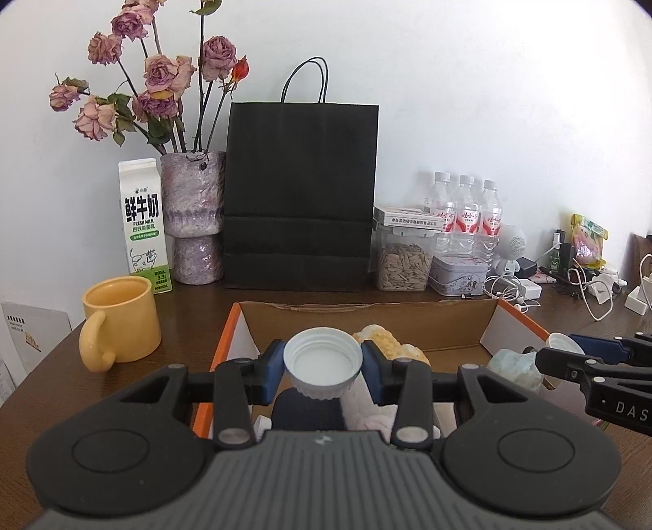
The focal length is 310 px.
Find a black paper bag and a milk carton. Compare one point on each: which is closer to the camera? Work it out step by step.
Black paper bag: pixel (300, 196), depth ≈ 49.4 cm
Milk carton: pixel (143, 226), depth ≈ 43.4 cm
Comparison: 43.4 < 49.4
Closer: milk carton
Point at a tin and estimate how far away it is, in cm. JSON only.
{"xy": [459, 275], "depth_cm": 52.9}
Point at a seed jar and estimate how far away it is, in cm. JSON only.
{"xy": [404, 261], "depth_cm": 53.0}
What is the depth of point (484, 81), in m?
0.53
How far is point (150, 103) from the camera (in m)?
0.34
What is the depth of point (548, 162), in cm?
59.6
